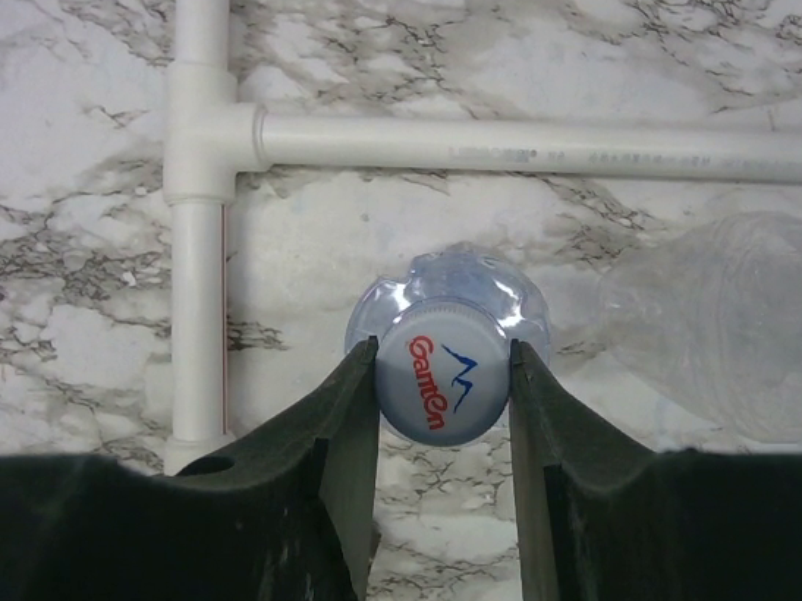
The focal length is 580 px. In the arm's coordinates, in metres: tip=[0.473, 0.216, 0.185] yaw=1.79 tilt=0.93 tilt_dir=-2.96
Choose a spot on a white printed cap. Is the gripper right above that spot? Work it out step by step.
White printed cap: pixel (440, 393)
Going straight down, the gripper lands at: (451, 356)
Gap right in the picture ≈ -0.002 m
Gap up in the picture ≈ -0.007 m
Picture right, in the arm's axes = (cos(yaw), sin(yaw)) = (cos(1.79), sin(1.79)) = (-0.217, 0.976)
Picture up, in the arm's axes = (-sin(yaw), cos(yaw)) = (-0.976, -0.217)
Move = gap right * picture right + gap up * picture up = -0.002 * (-0.217, 0.976) + (-0.007) * (-0.976, -0.217) = (0.007, 0.000) m
Goal = tip + move = (0.473, 0.216) + (0.007, 0.000) = (0.480, 0.216) m
Length of the move = sqrt(0.007^2 + 0.000^2) = 0.007 m
Lined up (within 0.02 m)? 0.007 < 0.02, so yes
